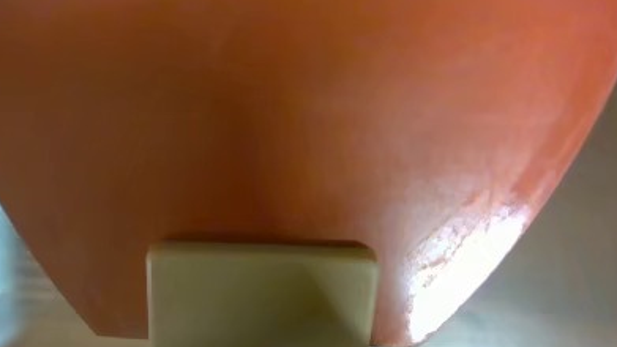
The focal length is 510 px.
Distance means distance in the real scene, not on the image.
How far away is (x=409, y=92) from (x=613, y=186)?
11.71 inches

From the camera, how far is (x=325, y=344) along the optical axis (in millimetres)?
74

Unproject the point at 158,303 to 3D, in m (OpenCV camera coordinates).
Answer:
(-0.022, 0.019, 0.072)

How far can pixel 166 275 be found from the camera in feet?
0.235

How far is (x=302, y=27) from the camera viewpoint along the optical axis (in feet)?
0.256

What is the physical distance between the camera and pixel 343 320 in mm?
74

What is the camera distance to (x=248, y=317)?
73 mm

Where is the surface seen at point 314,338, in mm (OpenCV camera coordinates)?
(1, 24, 74)

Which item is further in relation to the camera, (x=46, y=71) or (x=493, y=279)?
(x=493, y=279)

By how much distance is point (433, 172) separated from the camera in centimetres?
8.5

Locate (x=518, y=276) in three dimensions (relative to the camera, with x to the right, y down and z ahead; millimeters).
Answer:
(128, 64, 330)

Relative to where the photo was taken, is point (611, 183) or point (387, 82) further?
point (611, 183)

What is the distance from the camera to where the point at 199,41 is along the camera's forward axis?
3.03 inches

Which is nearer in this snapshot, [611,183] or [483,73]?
[483,73]

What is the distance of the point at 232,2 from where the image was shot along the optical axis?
0.250 feet

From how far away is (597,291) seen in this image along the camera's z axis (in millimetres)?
333

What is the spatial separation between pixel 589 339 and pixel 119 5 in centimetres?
35.4

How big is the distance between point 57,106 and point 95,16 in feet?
0.050

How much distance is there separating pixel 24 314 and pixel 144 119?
30.8 cm

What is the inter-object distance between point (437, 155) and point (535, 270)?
0.280 metres

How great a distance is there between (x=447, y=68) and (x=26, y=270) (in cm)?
32.3
